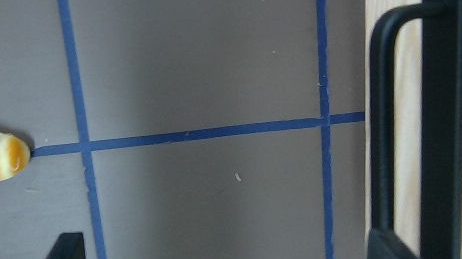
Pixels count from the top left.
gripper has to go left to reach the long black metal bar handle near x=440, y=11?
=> No.
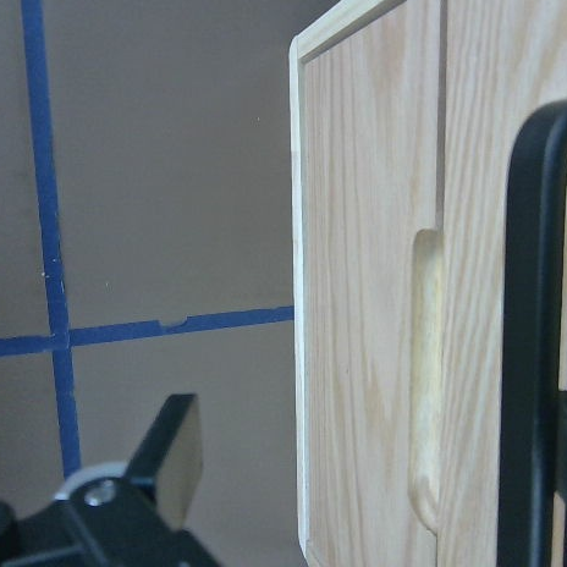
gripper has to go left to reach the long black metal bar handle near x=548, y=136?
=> No.
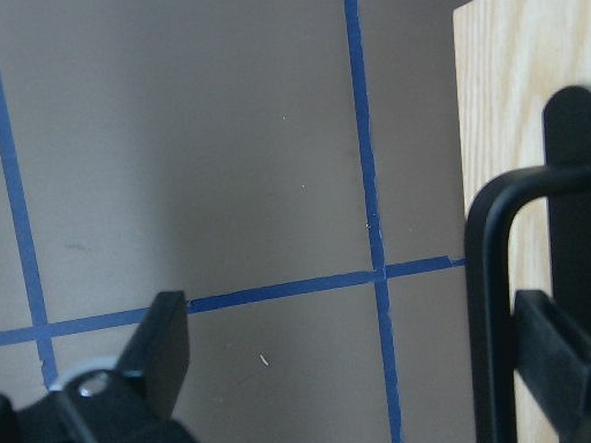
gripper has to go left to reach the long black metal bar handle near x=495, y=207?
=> No.
